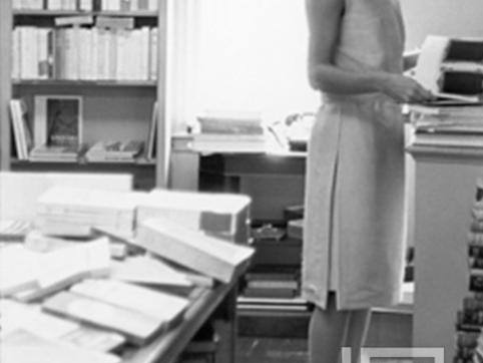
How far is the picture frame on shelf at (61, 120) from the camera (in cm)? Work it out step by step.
Endpoints: (58, 95), (58, 153)
Physical size ~ 27.8 cm
Size in pixels = 153 - 95 = 58 px
Focal length ~ 1440 px
Depth = focal length * physical size / size in pixels = 1440 * 27.8 / 58 = 690.2 cm
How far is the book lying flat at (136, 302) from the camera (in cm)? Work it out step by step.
Endpoints: (73, 284), (183, 315)
Physical size ~ 19.7 cm
Size in pixels = sqrt((183 - 73)**2 + (315 - 284)**2) = 114 px
Depth = focal length * physical size / size in pixels = 1440 * 19.7 / 114 = 248.8 cm
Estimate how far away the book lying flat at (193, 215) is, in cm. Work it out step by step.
Endpoints: (136, 208), (250, 219)
Physical size ~ 23.8 cm
Size in pixels = sqrt((250 - 136)**2 + (219 - 208)**2) = 115 px
Depth = focal length * physical size / size in pixels = 1440 * 23.8 / 115 = 298.0 cm
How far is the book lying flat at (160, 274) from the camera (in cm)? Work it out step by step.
Endpoints: (112, 264), (200, 281)
Physical size ~ 16.5 cm
Size in pixels = sqrt((200 - 112)**2 + (281 - 264)**2) = 90 px
Depth = focal length * physical size / size in pixels = 1440 * 16.5 / 90 = 264.0 cm
